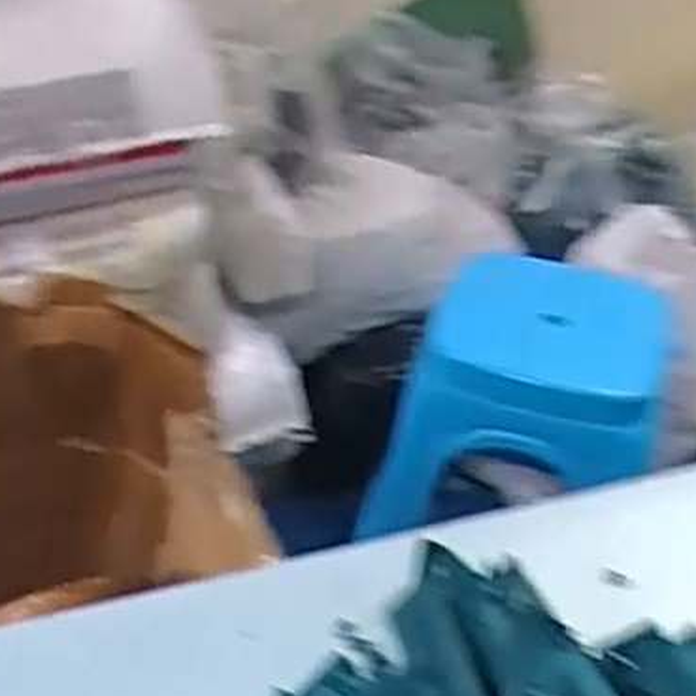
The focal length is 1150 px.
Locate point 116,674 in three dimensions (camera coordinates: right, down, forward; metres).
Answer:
(-0.113, 0.160, 0.549)

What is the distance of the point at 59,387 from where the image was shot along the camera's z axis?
3.272 ft

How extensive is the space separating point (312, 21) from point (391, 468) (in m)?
0.50

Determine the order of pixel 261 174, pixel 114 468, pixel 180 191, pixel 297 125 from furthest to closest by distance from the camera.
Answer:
pixel 297 125 > pixel 261 174 > pixel 180 191 > pixel 114 468

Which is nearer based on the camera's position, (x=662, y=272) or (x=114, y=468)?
(x=114, y=468)

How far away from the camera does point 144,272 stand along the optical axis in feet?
3.72

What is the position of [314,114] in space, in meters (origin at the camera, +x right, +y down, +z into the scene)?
(-0.041, -0.278, 1.391)

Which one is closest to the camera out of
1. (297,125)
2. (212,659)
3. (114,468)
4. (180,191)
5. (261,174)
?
(212,659)

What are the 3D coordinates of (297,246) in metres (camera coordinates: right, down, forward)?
(-0.061, -0.121, 1.378)

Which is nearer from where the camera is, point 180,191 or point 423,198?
point 180,191

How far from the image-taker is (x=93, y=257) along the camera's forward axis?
1.14 m

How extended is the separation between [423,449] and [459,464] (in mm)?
45

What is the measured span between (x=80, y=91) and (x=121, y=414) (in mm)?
303

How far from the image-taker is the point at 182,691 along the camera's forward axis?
0.55 m

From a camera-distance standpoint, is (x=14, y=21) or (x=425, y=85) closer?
(x=14, y=21)

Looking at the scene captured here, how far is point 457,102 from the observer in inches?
57.43

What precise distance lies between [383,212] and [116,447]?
562 mm

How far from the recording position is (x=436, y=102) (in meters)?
1.45

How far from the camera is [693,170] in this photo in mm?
1646

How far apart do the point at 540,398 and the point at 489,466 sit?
94 mm

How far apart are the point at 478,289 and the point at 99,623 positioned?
0.84 m

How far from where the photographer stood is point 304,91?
1396mm

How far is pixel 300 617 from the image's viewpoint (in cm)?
56.5
